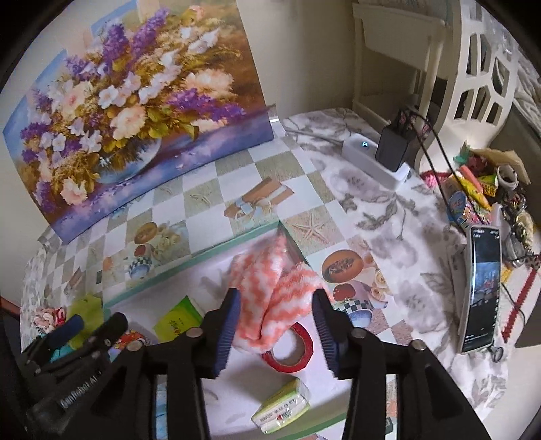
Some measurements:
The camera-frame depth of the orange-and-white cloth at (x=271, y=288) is 189 millimeters.
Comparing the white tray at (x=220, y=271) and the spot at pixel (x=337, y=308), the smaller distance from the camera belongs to the spot at pixel (x=337, y=308).
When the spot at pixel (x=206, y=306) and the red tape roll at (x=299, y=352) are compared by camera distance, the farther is the spot at pixel (x=206, y=306).
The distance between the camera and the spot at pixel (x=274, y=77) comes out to 339 millimeters.
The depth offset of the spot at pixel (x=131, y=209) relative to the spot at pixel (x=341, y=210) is 65 millimeters.
